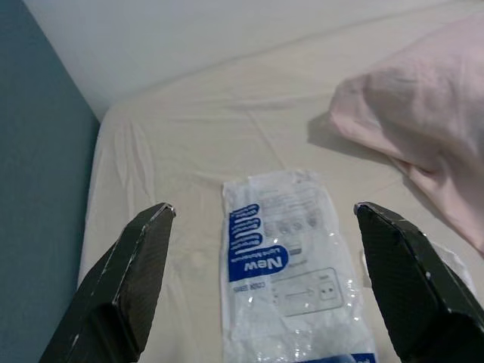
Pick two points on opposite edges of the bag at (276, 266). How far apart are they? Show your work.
True span ≈ 18.4 cm
Edges: (221, 266), (354, 266)
Span in pixels = 354 - 221 = 133 px
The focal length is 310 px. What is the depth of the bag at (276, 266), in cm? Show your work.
Depth = focal length · true span / span in pixels = 310 · 18.4 / 133 = 42.9 cm
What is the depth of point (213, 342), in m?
0.397
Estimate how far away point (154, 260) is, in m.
0.090
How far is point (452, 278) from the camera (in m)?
0.070
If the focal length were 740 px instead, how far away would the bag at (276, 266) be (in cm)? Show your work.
Depth = focal length · true span / span in pixels = 740 · 18.4 / 133 = 102.4 cm
